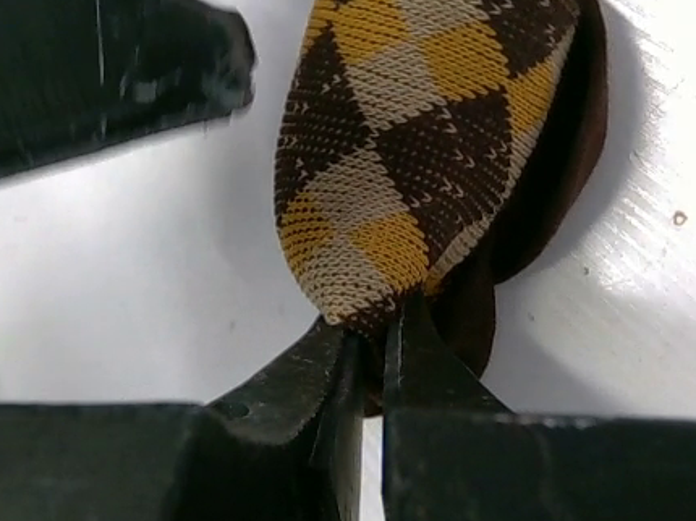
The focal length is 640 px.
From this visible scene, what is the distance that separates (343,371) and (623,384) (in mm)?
72

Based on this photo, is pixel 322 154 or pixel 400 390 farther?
pixel 322 154

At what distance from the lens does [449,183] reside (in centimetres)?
11.5

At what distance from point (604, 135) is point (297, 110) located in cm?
6.7

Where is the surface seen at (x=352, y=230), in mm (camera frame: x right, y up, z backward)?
(1, 5, -116)

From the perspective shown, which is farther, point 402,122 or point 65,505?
point 402,122

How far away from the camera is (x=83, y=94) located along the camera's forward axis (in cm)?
8.0

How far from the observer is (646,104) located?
12.8 centimetres

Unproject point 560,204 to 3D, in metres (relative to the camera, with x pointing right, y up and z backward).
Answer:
(0.046, 0.012, -0.133)

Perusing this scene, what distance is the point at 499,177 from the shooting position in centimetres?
11.8

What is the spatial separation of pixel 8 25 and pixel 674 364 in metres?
0.127

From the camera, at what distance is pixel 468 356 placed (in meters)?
0.145

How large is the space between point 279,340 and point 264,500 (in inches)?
5.88

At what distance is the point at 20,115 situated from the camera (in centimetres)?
7.9

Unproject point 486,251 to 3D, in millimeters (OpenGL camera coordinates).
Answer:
(30, 2, -135)

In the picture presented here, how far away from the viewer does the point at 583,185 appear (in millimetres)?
135

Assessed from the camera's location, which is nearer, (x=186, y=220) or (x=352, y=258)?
(x=352, y=258)

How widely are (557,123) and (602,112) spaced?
0.010 meters

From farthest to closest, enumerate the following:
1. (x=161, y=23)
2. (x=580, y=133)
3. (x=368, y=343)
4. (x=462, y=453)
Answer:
(x=580, y=133)
(x=368, y=343)
(x=161, y=23)
(x=462, y=453)

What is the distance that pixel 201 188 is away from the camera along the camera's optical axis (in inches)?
8.84

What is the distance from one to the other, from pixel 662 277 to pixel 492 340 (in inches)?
1.62

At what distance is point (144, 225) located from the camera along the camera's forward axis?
24.6 cm

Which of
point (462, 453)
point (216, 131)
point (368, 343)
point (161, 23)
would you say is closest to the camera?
point (462, 453)
